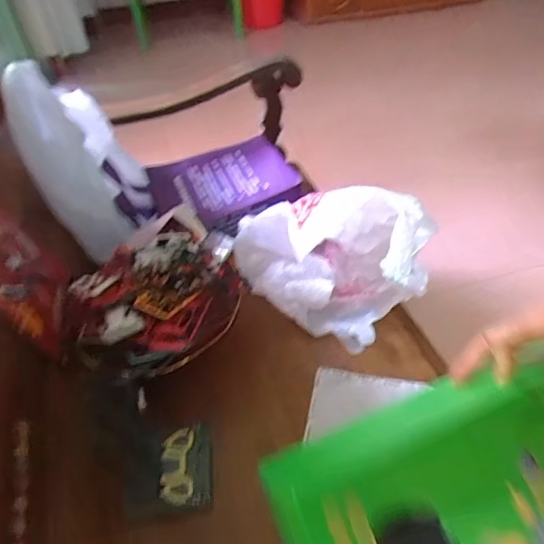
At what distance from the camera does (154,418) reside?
588mm

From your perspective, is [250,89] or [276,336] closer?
[276,336]

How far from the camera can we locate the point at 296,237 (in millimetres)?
679

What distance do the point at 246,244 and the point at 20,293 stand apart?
0.354 m

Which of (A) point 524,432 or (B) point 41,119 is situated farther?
(B) point 41,119

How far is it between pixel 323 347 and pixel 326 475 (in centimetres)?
41.3

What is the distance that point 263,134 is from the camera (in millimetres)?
1007

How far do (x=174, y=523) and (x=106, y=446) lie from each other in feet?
0.415

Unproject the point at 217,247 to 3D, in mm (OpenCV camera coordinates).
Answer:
(-84, -37, 689)

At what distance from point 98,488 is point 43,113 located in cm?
53.1

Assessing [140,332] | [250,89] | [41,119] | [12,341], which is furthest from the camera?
[250,89]

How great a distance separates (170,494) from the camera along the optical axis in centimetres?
54.5

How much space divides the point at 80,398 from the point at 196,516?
20.8cm

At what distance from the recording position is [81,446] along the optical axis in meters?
0.539

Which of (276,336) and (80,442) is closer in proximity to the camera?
(80,442)

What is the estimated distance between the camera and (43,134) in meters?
0.675

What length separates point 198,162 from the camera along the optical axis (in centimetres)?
95.5

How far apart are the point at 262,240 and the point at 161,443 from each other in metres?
0.360

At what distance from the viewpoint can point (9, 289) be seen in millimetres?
533

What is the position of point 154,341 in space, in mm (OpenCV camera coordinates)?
(-147, 87, 558)

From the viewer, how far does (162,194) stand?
0.934 m

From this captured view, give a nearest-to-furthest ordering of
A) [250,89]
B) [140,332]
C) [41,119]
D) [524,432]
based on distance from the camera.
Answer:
[524,432] → [140,332] → [41,119] → [250,89]

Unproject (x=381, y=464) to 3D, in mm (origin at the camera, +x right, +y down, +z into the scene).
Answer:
(69, 121, 279)
